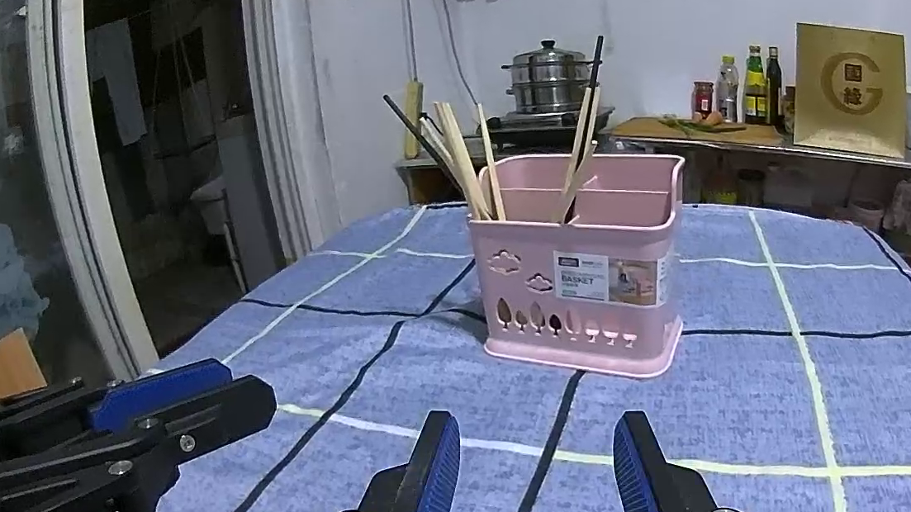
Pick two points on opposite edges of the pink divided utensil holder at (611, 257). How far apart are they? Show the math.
Physical span ≈ 14.0 cm
Opposite edges: (476, 265), (671, 266)
Span in pixels = √((671 - 476)² + (266 - 265)²) = 195 px
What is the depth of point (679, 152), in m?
1.331
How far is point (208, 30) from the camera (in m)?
2.205
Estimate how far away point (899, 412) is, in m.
0.267
